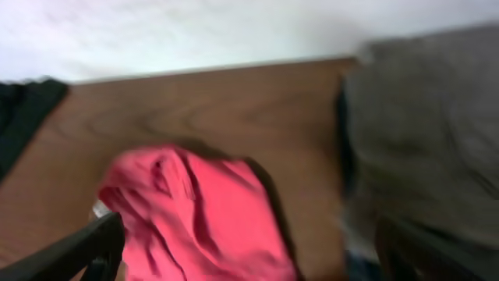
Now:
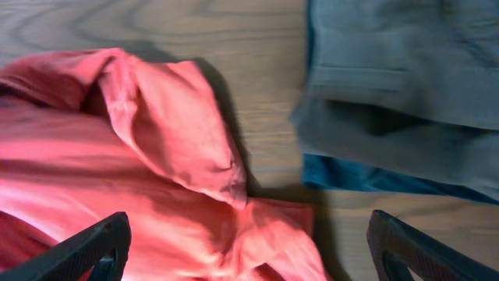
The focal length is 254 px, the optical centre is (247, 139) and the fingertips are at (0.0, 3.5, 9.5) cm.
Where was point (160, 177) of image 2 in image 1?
[216, 266]
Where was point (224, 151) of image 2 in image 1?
[276, 244]
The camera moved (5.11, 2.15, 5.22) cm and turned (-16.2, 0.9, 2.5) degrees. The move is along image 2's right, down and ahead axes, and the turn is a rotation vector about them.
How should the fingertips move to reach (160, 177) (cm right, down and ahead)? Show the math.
In image 1: (216, 266)
Lens distortion: small
With the camera's turn undone = (216, 266) rotated by (16.2, -0.9, -2.5) degrees = (219, 187)
Disparity in x = 219 − 160 = 59 px
Pixels from centre = 219 − 247 = -28 px
Depth = (focal length × move right − pixels from centre × move ahead) ÷ disparity = (254 × 5.11 − (-28) × 5.22) ÷ 59 = (1297.94 − (-146.16)) ÷ 59 = 1444.1 ÷ 59 = 24.5 cm
Right of the camera = (x − centre x) × depth ÷ focal length = (160 − 247) × 24.5 ÷ 254 = -8.4 cm
Down from the camera = (y − centre y) × depth ÷ focal length = (177 − 139) × 24.5 ÷ 254 = 3.7 cm
From the fingertips = (right, down, depth) − fingertips = (-8.4, 3.7, 24.5) − (0.0, 3.5, 9.5) = (-8.4, 0.2, 15.0) cm
Between the fingers? no
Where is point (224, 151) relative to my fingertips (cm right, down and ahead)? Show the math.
In image 1: (276, 244)
Lens distortion: small
With the camera's turn undone = (276, 244) rotated by (16.2, -0.9, -2.5) degrees = (273, 166)
Disparity in x = 273 − 224 = 49 px
Pixels from centre = 273 − 247 = 26 px
Depth = (focal length × move right − pixels from centre × move ahead) ÷ disparity = (254 × 5.11 − 26 × 5.22) ÷ 49 = (1297.94 − 135.72) ÷ 49 = 1162.22 ÷ 49 = 23.7 cm
Right of the camera = (x − centre x) × depth ÷ focal length = (224 − 247) × 23.7 ÷ 254 = -2.1 cm
Down from the camera = (y − centre y) × depth ÷ focal length = (151 − 139) × 23.7 ÷ 254 = 1.1 cm
From the fingertips = (right, down, depth) − fingertips = (-2.1, 1.1, 23.7) − (0.0, 3.5, 9.5) = (-2.1, -2.4, 14.2) cm
Between the fingers? no
